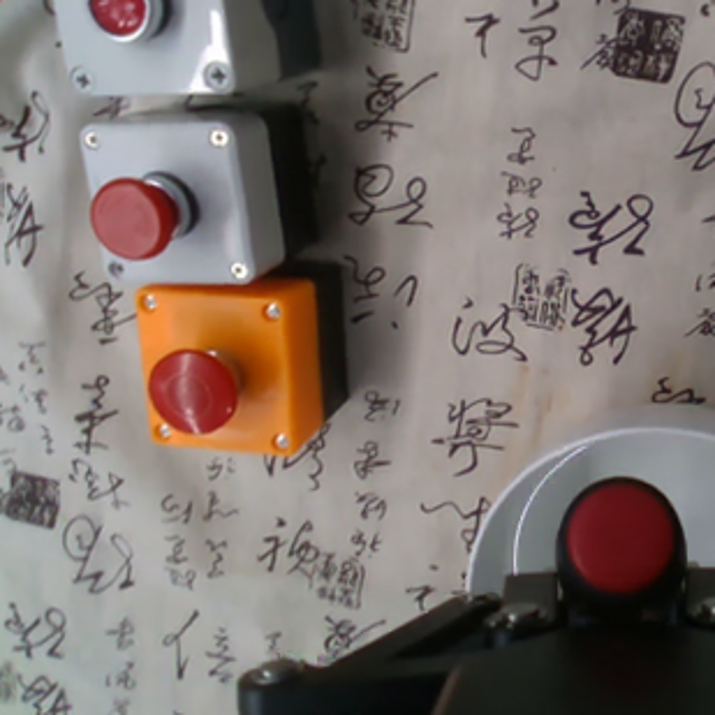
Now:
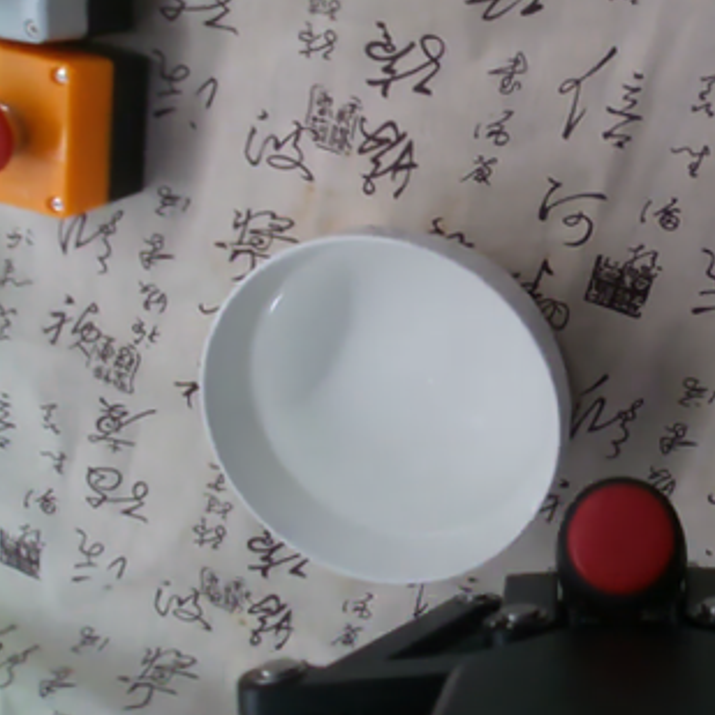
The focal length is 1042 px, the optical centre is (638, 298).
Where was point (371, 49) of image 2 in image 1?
[575, 219]
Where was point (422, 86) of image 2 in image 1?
[632, 247]
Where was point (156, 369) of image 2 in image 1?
[382, 578]
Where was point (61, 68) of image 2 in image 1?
[271, 303]
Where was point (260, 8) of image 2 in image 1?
[454, 197]
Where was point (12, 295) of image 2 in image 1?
[220, 527]
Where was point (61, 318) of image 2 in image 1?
[275, 542]
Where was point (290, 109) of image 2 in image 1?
[495, 293]
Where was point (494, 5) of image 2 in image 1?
[704, 154]
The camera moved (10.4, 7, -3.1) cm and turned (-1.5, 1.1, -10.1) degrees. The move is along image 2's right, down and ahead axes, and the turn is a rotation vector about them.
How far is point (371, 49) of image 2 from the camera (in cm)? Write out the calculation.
In image 1: (575, 219)
Lens distortion: small
With the camera's turn undone = (575, 219) rotated by (1.5, -1.1, 10.1) degrees = (572, 180)
Disparity in x = 572 - 371 = 201 px
Pixels from centre = 572 - 638 = -66 px
Depth = (focal length * move right - pixels from centre * move ahead) / disparity = (1042 * 10.4 - (-66) * (-3.1)) / 201 = (10836.8 - 204.6) / 201 = 10632.2 / 201 = 52.9 cm
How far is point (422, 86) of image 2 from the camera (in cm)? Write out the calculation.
In image 1: (632, 247)
Lens distortion: small
With the camera's turn undone = (632, 247) rotated by (1.5, -1.1, 10.1) degrees = (624, 218)
Disparity in x = 624 - 422 = 202 px
Pixels from centre = 624 - 638 = -14 px
Depth = (focal length * move right - pixels from centre * move ahead) / disparity = (1042 * 10.4 - (-14) * (-3.1)) / 202 = (10836.8 - 43.4) / 202 = 10793.4 / 202 = 53.4 cm
